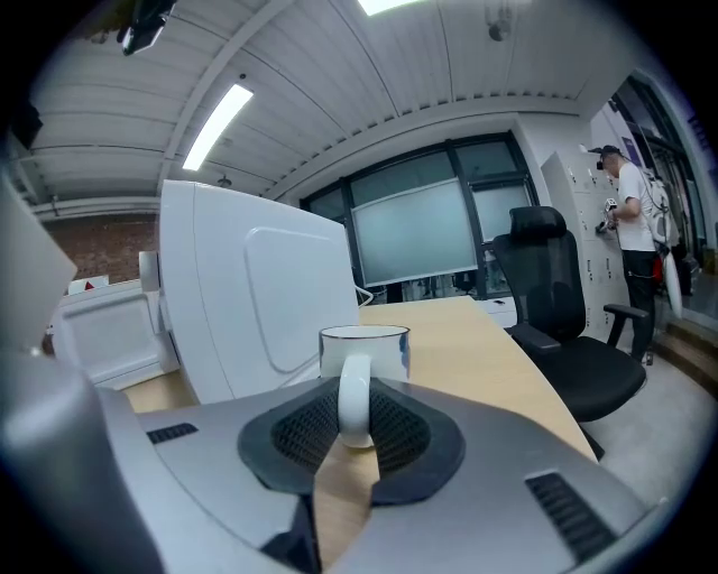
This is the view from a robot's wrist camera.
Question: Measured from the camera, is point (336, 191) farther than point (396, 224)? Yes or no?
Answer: Yes.

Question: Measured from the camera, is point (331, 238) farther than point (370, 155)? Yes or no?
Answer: No.

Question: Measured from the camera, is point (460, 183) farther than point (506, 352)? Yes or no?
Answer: Yes.

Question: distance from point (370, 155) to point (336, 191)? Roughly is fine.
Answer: 3 feet.

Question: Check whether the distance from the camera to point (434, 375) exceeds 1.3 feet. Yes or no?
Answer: No.

